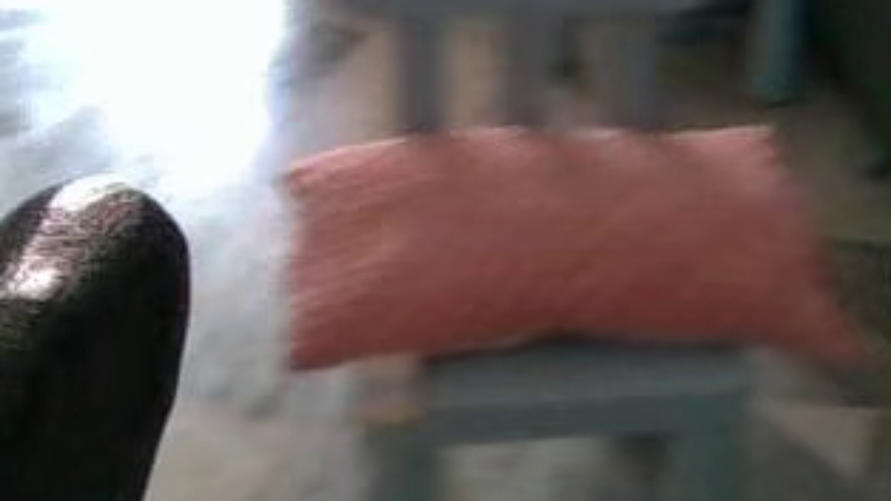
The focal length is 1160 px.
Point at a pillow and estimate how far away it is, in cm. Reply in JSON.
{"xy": [468, 240], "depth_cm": 90.7}
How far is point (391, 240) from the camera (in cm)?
91.7
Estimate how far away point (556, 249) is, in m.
0.90
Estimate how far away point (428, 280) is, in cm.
88.9
